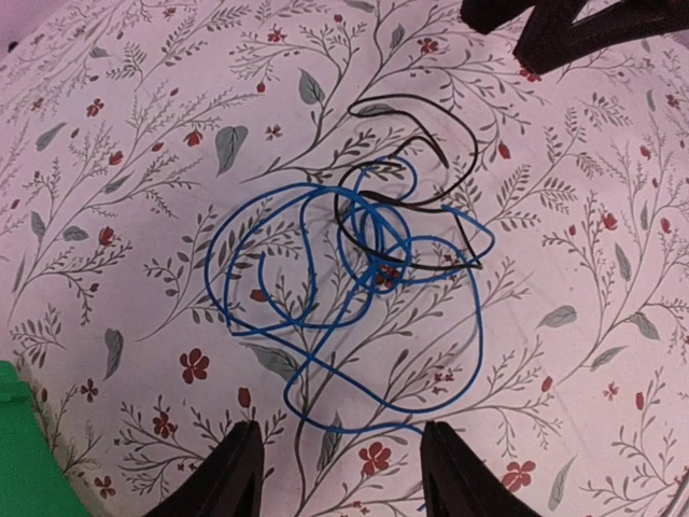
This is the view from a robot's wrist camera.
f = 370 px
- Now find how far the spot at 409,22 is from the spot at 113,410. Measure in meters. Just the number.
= 0.310
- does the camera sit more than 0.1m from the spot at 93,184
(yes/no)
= Yes
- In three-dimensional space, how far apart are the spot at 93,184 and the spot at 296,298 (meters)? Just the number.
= 0.152
